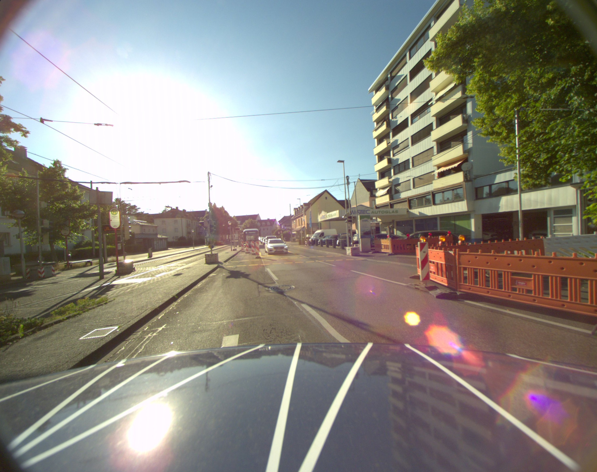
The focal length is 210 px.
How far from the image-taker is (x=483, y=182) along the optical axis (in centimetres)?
1837

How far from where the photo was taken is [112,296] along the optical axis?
728 centimetres

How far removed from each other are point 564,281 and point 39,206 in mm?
23623

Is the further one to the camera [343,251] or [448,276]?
[343,251]

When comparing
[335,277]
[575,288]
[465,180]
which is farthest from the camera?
[465,180]

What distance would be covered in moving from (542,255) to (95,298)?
49.6 feet

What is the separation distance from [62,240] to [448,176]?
107ft

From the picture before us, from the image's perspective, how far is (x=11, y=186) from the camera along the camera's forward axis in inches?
518

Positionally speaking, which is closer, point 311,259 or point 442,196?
point 311,259

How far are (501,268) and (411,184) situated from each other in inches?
1010

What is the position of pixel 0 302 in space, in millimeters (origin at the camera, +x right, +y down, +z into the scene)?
(-10260, 2198, 7183)

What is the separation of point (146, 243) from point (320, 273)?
144 ft

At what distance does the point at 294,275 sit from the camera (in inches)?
347

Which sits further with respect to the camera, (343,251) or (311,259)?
(343,251)

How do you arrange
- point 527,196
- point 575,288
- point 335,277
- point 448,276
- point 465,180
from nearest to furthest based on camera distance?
point 575,288 < point 448,276 < point 335,277 < point 527,196 < point 465,180

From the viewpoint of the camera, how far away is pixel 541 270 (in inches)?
145

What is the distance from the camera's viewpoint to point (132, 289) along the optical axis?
321 inches

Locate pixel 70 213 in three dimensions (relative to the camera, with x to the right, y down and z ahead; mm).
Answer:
(-16285, -1774, 14878)

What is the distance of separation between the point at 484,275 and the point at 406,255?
10.9 metres

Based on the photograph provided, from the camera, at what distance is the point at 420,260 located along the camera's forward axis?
540 centimetres

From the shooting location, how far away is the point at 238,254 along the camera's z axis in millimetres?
22983

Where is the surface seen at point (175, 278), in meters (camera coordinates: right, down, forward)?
(-5.56, 1.79, 9.38)

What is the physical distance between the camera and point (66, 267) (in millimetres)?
14887
